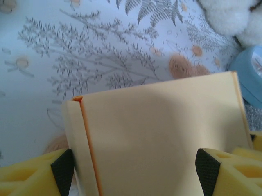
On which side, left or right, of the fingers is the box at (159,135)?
Right.
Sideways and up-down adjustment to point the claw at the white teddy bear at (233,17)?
16.0 centimeters to the right, 7.9 centimeters up.
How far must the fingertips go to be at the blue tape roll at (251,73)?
Approx. 22.9 centimeters.
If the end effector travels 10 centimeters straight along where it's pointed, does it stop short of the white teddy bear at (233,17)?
Yes.
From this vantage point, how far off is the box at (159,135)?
Approx. 10.1 centimeters.
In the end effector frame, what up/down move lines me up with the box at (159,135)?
0.6 centimeters up.
